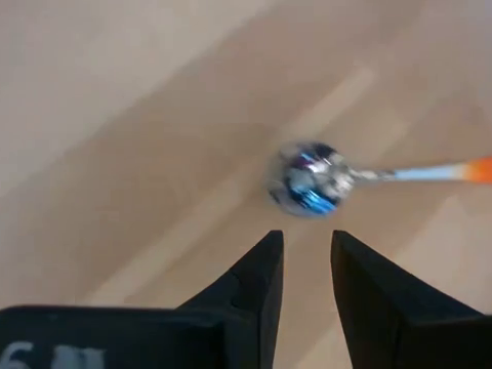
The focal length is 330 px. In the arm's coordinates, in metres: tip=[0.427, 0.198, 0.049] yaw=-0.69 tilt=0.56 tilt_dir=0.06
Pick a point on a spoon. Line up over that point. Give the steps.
Spoon: pixel (314, 179)
Going straight down, the gripper lands at: (258, 232)
Gap right in the picture ≈ 0.021 m
Gap up in the picture ≈ 0.024 m
Picture right, in the arm's axes = (cos(yaw), sin(yaw)) = (cos(-0.69), sin(-0.69)) = (0.771, -0.637)
Picture up, in the arm's axes = (-sin(yaw), cos(yaw)) = (0.637, 0.771)
Move = gap right × picture right + gap up × picture up = 0.021 × (0.771, -0.637) + 0.024 × (0.637, 0.771) = (0.031, 0.005) m
Goal = tip + move = (0.427, 0.198) + (0.031, 0.005) = (0.458, 0.203) m
Length of the move = √(0.031² + 0.005²) = 0.031 m
Lined up before moving (within 0.02 m)? 0.031 ≥ 0.02, so no
